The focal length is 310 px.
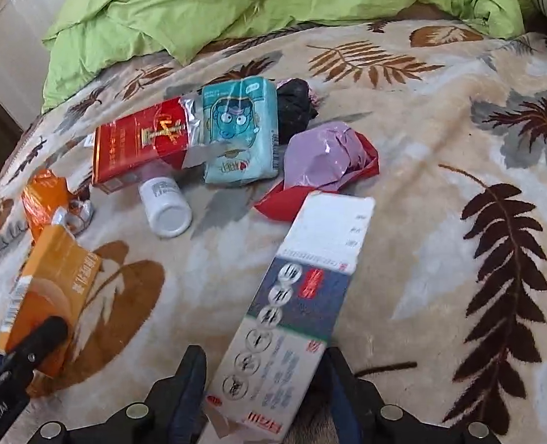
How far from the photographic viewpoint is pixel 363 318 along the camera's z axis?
13.3cm

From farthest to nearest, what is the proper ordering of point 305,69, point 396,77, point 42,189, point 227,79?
1. point 227,79
2. point 305,69
3. point 396,77
4. point 42,189

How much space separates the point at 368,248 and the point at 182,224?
0.122 metres

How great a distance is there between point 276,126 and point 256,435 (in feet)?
0.613

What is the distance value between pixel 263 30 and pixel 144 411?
0.559 m

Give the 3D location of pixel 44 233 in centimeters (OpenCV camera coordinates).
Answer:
(-16.6, 0.1, 17.7)

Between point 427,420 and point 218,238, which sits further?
point 218,238

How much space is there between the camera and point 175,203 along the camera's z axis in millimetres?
191

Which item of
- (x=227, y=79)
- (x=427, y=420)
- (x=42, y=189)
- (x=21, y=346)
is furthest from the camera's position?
(x=227, y=79)

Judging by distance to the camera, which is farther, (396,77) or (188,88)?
(188,88)

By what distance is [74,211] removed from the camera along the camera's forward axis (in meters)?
0.228

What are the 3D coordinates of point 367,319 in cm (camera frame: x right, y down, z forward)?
(4.5, 4.4, 13.3)

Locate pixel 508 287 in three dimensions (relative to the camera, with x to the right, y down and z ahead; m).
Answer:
(0.122, 0.028, 0.120)

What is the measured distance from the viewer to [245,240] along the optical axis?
186 mm

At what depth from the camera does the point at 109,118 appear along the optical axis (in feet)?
1.240

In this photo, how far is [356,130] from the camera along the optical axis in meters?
0.232

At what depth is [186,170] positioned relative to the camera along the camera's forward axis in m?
0.225

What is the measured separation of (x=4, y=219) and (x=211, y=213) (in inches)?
14.43

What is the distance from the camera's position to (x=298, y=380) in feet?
0.320

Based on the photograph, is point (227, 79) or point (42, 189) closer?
point (42, 189)

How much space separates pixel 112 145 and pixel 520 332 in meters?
0.281

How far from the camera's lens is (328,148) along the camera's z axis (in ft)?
0.549

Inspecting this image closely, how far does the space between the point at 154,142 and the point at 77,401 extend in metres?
0.183
